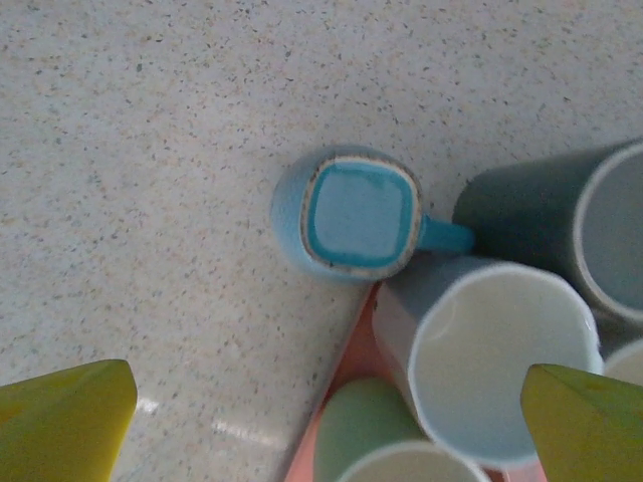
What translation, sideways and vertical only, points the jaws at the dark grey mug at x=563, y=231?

right by 10 centimeters, up by 0 centimeters

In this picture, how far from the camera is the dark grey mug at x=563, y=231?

16 centimeters

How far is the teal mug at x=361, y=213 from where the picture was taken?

16 centimeters

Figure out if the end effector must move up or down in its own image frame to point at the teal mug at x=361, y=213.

up

